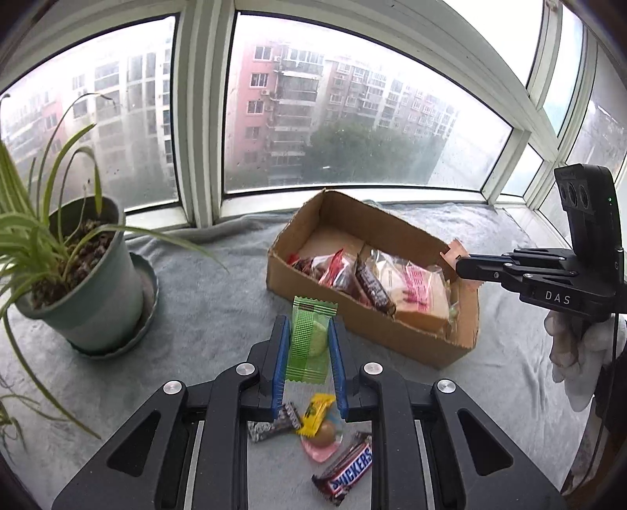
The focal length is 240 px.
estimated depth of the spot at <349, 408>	6.3 centimeters
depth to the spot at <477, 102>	37.4 centimeters
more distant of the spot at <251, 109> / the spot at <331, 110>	the spot at <331, 110>
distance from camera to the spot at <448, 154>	48.5 centimeters
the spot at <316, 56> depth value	24.1 centimeters
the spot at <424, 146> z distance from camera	44.3 centimeters
